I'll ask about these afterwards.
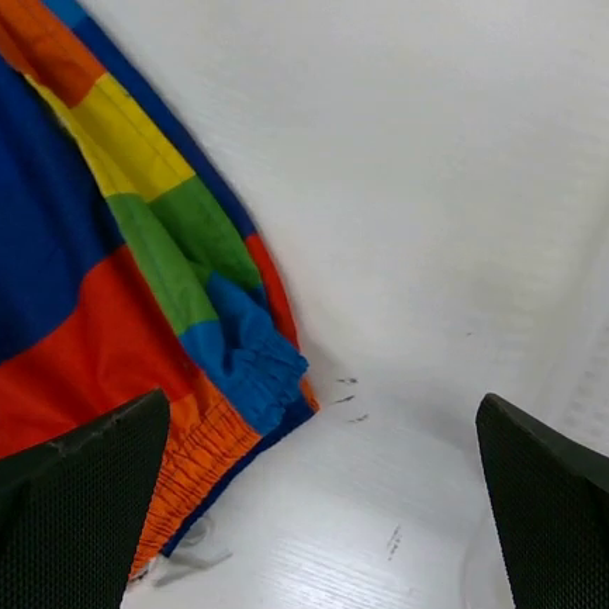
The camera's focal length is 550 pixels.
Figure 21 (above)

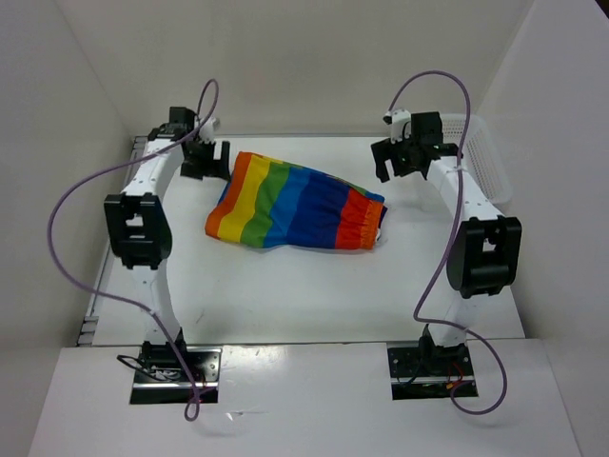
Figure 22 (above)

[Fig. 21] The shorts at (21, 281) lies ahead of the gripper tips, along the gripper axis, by 10 cm.
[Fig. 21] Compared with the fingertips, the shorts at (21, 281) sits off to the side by 15 cm left.
